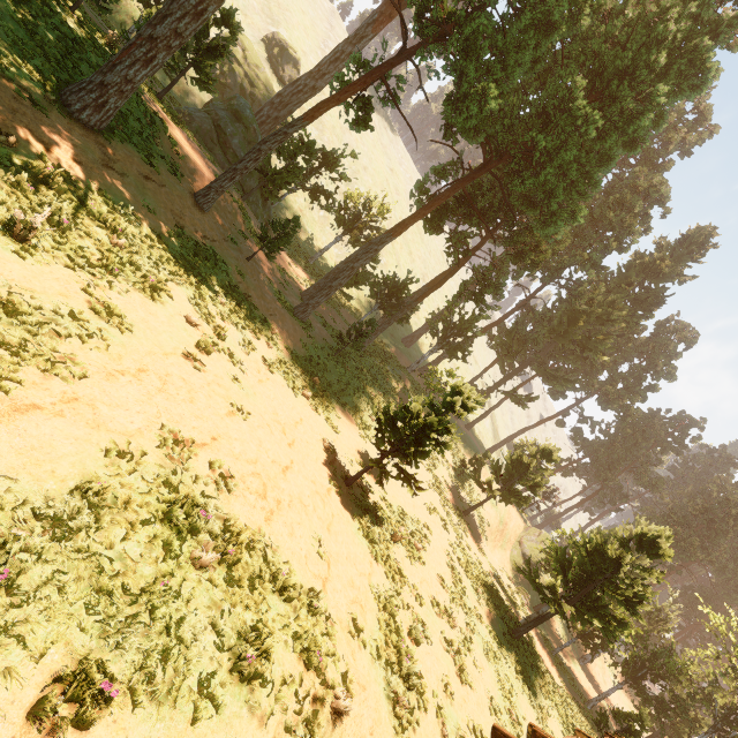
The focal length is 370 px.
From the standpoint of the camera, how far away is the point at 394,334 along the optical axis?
145 feet

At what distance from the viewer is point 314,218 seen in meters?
42.2

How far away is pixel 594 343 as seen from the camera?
3853 cm

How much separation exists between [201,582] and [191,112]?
30.3 metres

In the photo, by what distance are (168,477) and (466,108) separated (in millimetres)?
17831

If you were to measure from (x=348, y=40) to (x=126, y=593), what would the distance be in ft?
114

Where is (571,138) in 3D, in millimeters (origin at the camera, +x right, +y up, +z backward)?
(11243, 12780, -20500)

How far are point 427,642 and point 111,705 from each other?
1042cm

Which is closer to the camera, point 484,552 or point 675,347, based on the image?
point 484,552

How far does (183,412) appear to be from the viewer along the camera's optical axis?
8.09 meters

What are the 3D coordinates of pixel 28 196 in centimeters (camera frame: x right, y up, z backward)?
(-788, 399, -853)

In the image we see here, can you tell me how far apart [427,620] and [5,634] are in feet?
40.1

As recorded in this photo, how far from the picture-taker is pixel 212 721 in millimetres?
4426

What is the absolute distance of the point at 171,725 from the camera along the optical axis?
4.08 m

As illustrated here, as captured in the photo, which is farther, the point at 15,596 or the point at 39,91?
the point at 39,91

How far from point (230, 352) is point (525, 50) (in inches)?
692

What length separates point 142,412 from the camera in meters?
7.06

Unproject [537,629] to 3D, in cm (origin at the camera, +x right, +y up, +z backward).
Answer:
(1374, -2115, -3002)

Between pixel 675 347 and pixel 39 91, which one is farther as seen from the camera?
pixel 675 347

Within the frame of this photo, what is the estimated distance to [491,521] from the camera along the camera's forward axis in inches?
1411

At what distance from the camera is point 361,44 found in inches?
1069

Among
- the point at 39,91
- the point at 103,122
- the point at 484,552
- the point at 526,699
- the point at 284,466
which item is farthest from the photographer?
the point at 484,552

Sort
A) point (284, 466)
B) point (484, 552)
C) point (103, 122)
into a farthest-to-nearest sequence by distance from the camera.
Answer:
point (484, 552)
point (103, 122)
point (284, 466)
